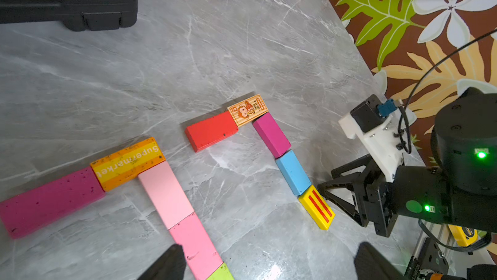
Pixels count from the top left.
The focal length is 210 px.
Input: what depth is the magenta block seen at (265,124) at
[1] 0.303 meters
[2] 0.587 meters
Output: [1] 0.303 meters
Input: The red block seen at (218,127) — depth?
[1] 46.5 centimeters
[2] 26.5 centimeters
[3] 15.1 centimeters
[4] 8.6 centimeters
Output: [2] 26.5 centimeters
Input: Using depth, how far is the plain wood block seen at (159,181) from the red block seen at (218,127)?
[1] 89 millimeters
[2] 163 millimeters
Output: [1] 89 millimeters
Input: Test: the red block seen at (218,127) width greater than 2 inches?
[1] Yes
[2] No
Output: [2] No
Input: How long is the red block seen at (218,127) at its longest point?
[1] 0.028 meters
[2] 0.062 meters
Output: [2] 0.062 meters
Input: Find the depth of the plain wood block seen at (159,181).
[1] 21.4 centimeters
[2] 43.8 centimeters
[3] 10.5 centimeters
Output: [1] 21.4 centimeters
